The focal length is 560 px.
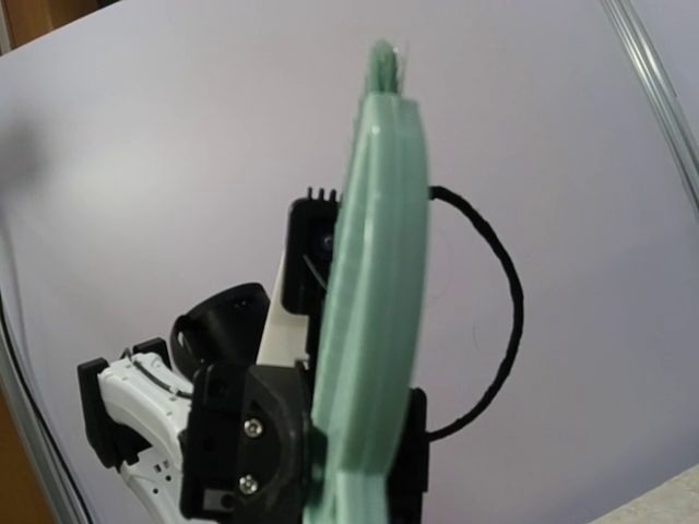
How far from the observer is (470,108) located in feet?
2.48

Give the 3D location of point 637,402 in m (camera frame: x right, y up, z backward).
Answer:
(0.424, -0.202, -0.738)

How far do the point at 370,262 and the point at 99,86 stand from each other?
2.579 ft

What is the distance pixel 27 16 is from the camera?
4.220ft

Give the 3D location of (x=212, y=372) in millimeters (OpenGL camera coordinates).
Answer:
(-53, -44, -217)

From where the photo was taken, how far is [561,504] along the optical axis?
0.72 m

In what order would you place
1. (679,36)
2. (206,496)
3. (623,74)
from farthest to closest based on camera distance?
(623,74) > (679,36) > (206,496)

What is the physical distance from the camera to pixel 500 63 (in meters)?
0.76

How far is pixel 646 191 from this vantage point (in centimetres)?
75.9

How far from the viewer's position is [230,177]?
73.9cm

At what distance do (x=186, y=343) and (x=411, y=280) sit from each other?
0.25 meters

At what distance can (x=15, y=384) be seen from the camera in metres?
0.70

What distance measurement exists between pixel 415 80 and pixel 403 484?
640mm

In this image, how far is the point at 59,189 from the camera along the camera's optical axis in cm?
73.0

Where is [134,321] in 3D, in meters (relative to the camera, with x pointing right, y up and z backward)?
(-0.282, -0.080, -0.723)

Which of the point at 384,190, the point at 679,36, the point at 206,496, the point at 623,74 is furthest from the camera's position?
the point at 623,74

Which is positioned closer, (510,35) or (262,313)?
(262,313)

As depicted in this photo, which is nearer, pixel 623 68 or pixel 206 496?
pixel 206 496

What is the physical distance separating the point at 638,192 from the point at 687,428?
1.186 feet

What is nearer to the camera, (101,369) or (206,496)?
(206,496)

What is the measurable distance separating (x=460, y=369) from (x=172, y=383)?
0.41m

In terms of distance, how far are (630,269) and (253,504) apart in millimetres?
722

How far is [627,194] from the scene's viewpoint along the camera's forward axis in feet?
2.48
